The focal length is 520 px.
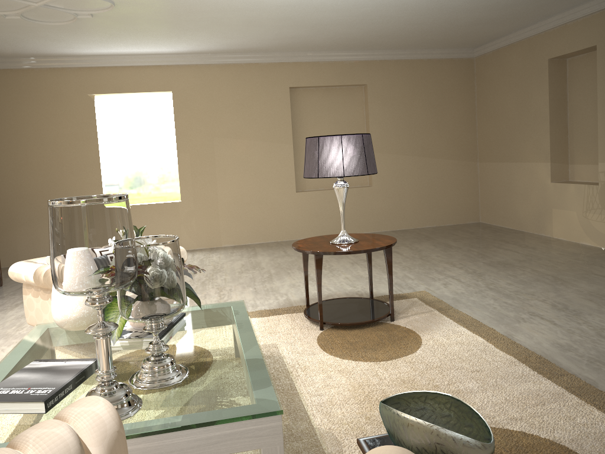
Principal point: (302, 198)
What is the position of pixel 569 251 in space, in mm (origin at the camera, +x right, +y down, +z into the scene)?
(2565, 504, 5020)

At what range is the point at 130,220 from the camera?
163cm

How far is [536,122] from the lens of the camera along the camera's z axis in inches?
233

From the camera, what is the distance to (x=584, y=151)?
18.2ft

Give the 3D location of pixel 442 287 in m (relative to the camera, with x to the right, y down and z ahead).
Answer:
(1.08, 0.68, 4.03)

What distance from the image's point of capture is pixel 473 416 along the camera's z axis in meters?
1.51

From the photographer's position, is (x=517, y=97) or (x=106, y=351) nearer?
(x=106, y=351)

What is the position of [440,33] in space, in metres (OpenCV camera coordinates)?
(1.58, -1.89, 5.98)

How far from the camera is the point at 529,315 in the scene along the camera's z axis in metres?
3.25

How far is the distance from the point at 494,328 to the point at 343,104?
14.3 ft

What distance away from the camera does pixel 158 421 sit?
10.9 feet

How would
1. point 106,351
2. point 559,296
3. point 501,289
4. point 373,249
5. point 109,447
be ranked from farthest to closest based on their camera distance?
point 501,289 > point 559,296 > point 373,249 > point 106,351 > point 109,447

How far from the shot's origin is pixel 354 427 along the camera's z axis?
80.0 inches

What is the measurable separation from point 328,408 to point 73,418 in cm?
129

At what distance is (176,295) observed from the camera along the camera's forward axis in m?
1.82

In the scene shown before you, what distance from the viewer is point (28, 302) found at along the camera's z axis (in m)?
3.13

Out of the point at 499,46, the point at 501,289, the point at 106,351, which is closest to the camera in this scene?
the point at 106,351

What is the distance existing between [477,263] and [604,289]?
120 centimetres

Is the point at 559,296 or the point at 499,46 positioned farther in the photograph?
the point at 499,46

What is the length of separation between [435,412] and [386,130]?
18.2ft

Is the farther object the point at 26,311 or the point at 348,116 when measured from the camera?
the point at 348,116

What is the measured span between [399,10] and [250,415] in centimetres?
387

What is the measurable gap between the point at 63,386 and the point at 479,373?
178 centimetres
